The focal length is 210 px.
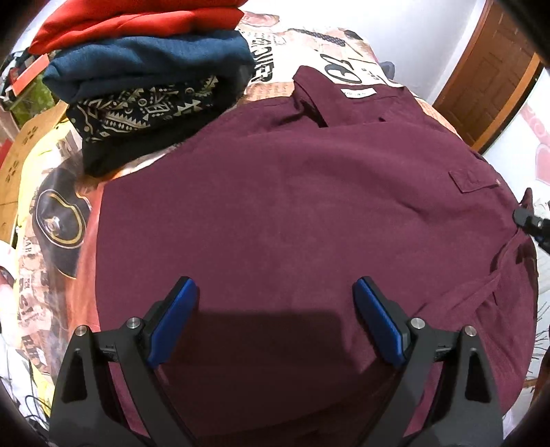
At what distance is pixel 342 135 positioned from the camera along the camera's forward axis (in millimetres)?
168

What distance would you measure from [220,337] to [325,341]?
0.060 metres

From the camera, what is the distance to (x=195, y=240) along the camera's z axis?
0.141 meters

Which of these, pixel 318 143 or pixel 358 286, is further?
pixel 318 143

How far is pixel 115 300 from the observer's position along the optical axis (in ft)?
0.427

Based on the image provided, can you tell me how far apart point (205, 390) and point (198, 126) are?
27.6 cm

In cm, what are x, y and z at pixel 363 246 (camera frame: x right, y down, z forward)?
(5.4, 1.5, 12.0)

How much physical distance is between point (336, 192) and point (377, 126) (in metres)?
0.089

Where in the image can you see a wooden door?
(481,79)

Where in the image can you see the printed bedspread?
[51, 224]

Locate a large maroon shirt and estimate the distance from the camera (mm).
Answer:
(292,206), 139 mm

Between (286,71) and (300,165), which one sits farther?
(286,71)

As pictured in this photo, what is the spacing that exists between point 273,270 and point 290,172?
7.5 cm

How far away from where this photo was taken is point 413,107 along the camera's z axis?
0.698 ft

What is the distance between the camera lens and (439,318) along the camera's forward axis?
8.6 cm

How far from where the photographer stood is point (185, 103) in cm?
20.6

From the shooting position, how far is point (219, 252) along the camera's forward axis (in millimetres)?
133

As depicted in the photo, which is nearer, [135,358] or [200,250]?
[135,358]

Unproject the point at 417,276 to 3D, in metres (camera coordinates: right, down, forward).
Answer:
(0.087, 0.033, 0.106)

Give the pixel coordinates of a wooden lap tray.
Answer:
(20,161)

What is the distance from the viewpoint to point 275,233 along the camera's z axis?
132mm
